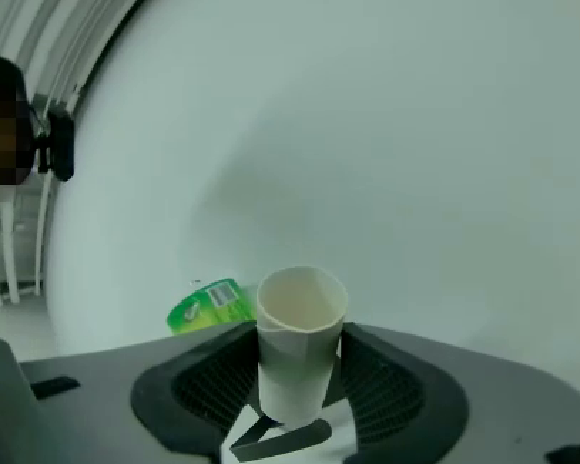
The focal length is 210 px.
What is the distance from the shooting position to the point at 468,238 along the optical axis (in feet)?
0.56

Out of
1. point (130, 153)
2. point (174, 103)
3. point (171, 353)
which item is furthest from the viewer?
point (130, 153)

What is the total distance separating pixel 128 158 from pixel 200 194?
11.96 inches

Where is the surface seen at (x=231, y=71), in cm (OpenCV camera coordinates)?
(-10.3, -27.3, 30.4)

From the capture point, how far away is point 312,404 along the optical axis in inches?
4.48

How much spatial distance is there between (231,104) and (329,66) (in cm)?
16.0

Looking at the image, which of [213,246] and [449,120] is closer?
[449,120]

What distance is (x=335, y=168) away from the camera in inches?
9.03

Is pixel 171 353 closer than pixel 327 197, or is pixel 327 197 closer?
pixel 171 353

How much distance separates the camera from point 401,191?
0.655 ft

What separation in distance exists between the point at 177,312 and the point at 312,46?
386 mm

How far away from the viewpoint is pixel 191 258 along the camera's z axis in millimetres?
319

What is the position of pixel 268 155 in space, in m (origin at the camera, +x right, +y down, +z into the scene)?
(-0.028, -0.099, 0.266)

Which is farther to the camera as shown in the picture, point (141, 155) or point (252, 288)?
point (141, 155)

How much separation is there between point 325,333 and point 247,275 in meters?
0.20

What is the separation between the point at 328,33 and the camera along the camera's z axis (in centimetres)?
23.3

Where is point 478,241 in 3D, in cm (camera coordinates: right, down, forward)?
(18.4, 1.2, 16.7)

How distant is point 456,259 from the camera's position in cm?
17.6

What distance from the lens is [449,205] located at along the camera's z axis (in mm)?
179

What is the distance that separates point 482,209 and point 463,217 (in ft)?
0.07

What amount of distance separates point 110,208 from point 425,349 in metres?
0.67

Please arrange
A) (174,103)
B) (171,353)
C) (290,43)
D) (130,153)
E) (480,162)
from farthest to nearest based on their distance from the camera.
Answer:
1. (130,153)
2. (174,103)
3. (290,43)
4. (480,162)
5. (171,353)

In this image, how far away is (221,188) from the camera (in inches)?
11.72
